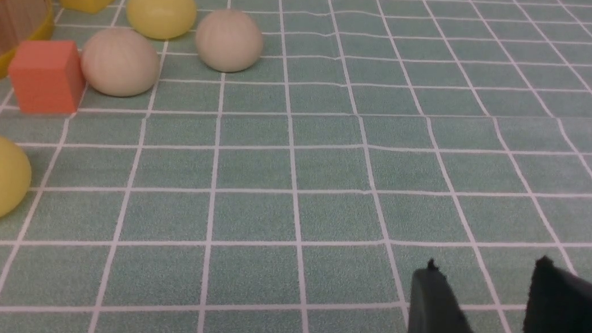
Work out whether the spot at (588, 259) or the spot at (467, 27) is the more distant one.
The spot at (467, 27).
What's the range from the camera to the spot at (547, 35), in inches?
18.8 in.
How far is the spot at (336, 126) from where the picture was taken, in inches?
14.1 in.
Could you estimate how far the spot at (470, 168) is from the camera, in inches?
13.1 in.
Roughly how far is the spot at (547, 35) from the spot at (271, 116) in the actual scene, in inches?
11.1 in.
